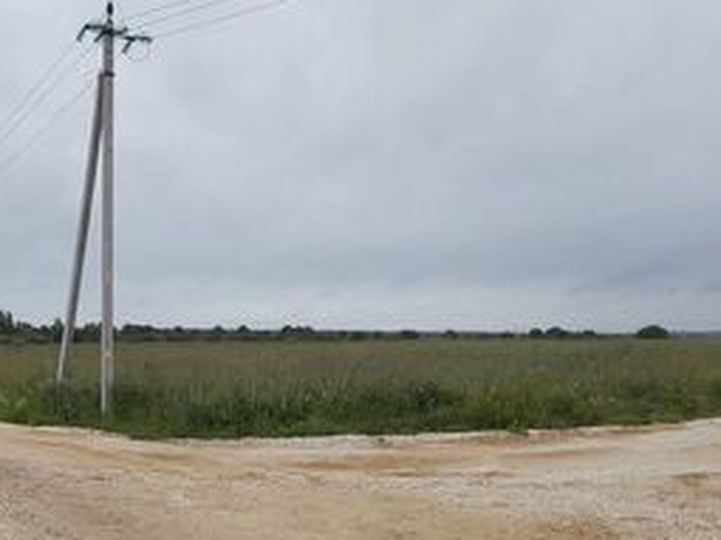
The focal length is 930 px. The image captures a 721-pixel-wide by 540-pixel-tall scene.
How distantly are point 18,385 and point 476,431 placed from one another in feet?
42.3

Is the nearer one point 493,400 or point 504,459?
point 504,459

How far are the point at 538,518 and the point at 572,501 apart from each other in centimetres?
124

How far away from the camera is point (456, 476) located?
12590 millimetres

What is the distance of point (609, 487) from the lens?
1200cm

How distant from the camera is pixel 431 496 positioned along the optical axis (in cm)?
1078

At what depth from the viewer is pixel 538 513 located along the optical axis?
10.0 m

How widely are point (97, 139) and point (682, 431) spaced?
14104 millimetres

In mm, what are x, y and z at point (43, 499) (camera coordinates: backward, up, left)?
(-9734, -2499, 3446)

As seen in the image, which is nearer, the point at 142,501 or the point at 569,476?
the point at 142,501

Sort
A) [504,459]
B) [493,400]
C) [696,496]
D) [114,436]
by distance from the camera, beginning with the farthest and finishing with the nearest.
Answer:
[493,400], [114,436], [504,459], [696,496]

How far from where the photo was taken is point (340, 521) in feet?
29.9

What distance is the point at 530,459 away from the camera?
14802 mm

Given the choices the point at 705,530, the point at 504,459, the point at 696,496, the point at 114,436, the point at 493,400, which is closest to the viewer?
the point at 705,530

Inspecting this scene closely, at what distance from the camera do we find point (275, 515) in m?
9.32

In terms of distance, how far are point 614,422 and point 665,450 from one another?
5342 mm

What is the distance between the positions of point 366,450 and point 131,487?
18.1 ft

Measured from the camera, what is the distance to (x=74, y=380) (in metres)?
22.9

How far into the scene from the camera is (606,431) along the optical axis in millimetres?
19659

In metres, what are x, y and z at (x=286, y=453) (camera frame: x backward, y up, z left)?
(-14.85, -2.93, 1.22)

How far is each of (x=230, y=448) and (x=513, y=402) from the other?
7.50m

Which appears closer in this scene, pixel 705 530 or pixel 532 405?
pixel 705 530

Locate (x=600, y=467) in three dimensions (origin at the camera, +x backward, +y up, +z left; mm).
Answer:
(-13969, -2804, -3304)
